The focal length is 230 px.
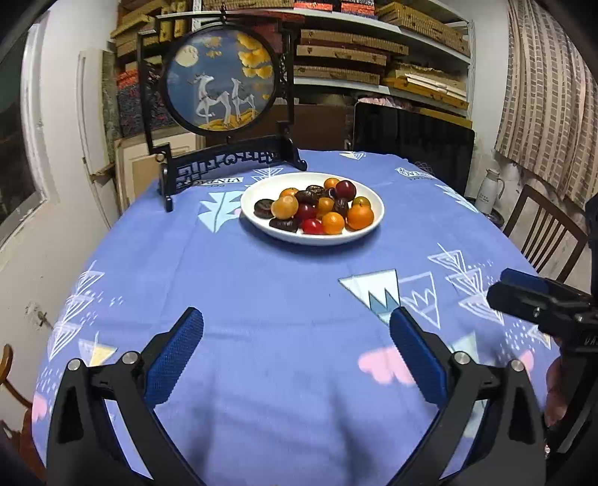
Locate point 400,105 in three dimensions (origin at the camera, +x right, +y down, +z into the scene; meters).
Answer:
(0.706, -0.953, 1.224)

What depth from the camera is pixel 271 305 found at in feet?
0.855

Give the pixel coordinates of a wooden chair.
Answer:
[546, 232]

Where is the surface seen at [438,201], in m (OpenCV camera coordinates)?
(0.360, -0.113, 0.492)

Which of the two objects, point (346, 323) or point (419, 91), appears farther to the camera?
point (419, 91)

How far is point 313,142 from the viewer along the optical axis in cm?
127.2

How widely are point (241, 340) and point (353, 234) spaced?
0.657 feet

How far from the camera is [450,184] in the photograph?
53.93 inches

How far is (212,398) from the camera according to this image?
0.164 meters

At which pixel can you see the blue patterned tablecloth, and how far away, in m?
(262,292), 0.276 m

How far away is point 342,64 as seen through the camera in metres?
1.027

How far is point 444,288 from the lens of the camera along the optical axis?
0.914 ft

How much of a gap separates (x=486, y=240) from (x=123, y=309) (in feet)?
2.129

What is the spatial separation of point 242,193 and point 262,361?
38.4cm

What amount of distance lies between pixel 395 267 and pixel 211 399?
0.289 m

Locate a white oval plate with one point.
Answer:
(258, 217)

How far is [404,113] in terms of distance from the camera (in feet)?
3.654

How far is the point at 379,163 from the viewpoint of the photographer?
2.279 feet

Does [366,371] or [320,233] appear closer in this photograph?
[366,371]

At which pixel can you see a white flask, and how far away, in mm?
[490, 191], 1059 mm
